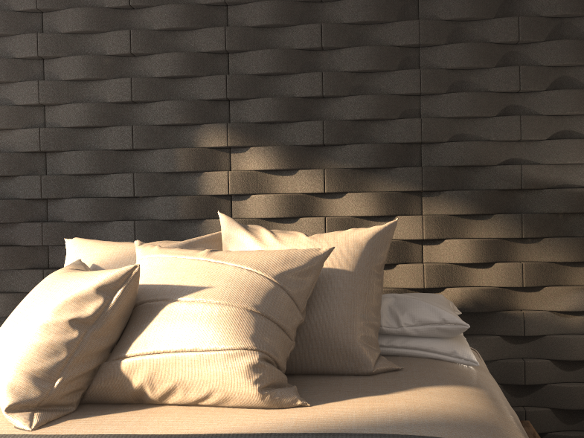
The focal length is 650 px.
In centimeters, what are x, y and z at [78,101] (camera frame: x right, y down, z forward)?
(-90, -50, 286)

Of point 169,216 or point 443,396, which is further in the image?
point 169,216

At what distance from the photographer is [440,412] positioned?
161 centimetres

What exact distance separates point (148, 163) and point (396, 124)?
1.06 m

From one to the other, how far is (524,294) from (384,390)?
3.63 feet

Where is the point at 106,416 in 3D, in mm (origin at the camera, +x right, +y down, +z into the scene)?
(-463, 493, 1680)

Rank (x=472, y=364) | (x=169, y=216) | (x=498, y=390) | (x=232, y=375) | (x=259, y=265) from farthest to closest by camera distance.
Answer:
1. (x=169, y=216)
2. (x=472, y=364)
3. (x=498, y=390)
4. (x=259, y=265)
5. (x=232, y=375)

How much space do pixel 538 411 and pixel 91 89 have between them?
7.52 feet

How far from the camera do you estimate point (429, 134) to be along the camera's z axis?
263 cm

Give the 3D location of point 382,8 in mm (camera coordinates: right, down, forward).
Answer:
(372, -859, 2650)

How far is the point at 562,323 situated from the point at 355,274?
1083 mm

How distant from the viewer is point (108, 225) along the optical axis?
9.33ft

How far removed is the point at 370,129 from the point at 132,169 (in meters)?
1.03

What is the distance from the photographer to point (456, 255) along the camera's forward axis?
8.62 feet

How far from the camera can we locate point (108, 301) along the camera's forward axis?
68.4 inches

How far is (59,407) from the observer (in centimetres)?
170

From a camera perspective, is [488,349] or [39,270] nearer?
[488,349]

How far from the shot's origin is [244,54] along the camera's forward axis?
2759 mm

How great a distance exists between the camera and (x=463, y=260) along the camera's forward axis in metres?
2.61

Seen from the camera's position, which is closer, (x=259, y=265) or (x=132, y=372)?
(x=132, y=372)

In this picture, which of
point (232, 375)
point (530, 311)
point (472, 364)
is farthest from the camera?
point (530, 311)

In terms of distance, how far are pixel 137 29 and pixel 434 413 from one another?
6.71 feet

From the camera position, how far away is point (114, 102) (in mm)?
2827
